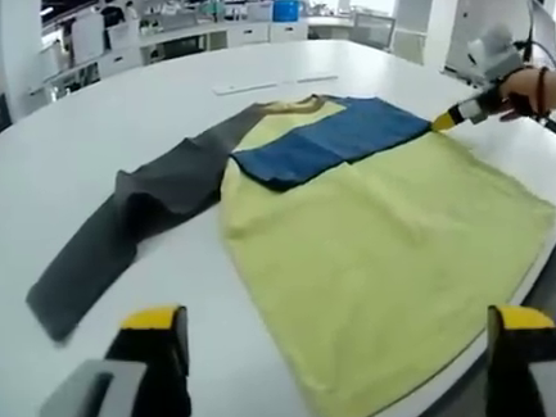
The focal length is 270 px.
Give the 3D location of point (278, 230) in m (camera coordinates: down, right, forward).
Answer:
(0.019, 0.000, 0.239)

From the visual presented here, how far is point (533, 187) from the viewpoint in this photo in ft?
0.85

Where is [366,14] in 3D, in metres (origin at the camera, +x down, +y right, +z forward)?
(-2.114, 0.851, 2.283)

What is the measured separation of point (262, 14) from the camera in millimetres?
2460

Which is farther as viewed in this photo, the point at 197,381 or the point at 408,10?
the point at 408,10

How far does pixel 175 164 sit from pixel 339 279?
0.24m

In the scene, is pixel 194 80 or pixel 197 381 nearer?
pixel 197 381

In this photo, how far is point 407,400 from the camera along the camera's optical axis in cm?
12.3

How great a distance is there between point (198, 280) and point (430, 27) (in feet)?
15.54

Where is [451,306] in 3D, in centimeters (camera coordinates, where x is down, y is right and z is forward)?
(7.7, 12.8, 16.6)

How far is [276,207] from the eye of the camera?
0.26 meters

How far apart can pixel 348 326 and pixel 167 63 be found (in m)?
1.04

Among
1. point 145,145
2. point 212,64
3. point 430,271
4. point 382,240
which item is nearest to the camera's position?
point 430,271

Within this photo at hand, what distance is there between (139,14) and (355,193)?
670.6 centimetres

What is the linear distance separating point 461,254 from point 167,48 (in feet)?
11.41

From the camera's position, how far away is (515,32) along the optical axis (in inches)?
97.03

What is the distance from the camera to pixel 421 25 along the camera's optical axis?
3152 mm

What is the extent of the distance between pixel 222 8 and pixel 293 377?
650.8cm

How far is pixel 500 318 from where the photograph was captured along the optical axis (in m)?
0.07

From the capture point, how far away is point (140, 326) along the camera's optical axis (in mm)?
90

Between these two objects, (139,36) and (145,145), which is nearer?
(145,145)

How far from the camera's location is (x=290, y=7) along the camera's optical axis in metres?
2.24

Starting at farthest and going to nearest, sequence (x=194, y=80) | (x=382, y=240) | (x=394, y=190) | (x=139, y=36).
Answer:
(x=139, y=36)
(x=194, y=80)
(x=394, y=190)
(x=382, y=240)
